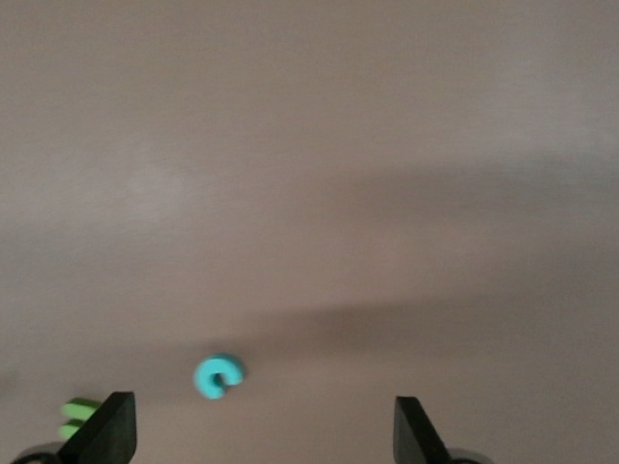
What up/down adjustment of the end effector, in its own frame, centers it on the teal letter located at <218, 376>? Down: 2.2 cm
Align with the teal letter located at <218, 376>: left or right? left
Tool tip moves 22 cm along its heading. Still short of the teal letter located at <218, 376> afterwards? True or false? False
